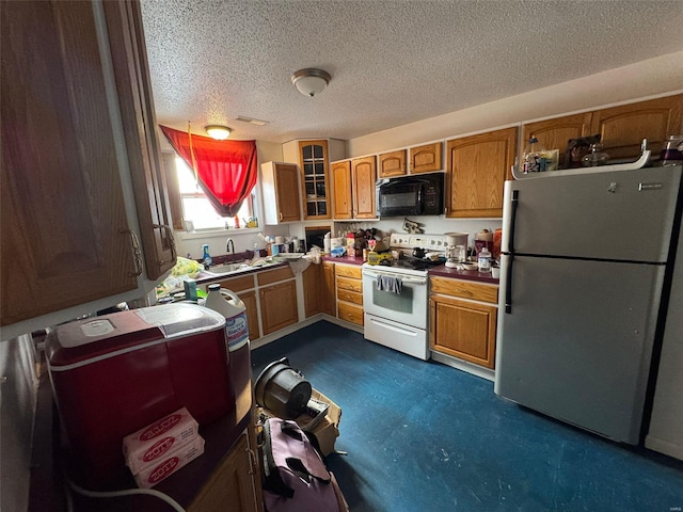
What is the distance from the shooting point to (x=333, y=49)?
1.55 m

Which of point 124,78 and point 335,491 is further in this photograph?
point 335,491

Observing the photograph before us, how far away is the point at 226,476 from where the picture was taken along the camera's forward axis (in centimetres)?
71

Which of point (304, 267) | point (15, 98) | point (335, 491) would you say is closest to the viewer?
point (15, 98)

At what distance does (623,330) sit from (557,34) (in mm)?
1701

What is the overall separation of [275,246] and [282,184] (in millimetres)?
795

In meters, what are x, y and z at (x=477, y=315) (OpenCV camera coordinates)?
(1.11, 0.48, 2.19)

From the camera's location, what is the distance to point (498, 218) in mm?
2301

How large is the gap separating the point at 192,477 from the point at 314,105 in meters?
2.52

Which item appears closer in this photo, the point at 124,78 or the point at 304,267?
the point at 124,78

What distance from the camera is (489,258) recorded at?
2264 millimetres

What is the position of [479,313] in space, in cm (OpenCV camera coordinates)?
(112, 46, 218)

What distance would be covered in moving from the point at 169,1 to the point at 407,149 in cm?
213

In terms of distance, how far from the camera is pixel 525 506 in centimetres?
131

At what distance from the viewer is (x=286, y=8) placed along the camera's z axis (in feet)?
4.00

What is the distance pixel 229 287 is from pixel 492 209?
2.50 metres

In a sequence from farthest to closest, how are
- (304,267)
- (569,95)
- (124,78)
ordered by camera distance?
(304,267) > (569,95) > (124,78)

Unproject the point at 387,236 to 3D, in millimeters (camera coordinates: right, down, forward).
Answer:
(573, -244, 3316)

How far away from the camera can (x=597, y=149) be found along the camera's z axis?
1.69 metres

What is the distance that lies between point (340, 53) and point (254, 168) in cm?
216

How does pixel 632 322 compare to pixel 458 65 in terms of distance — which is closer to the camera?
pixel 632 322

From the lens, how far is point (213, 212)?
10.8ft

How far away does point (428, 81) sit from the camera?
2.00 metres
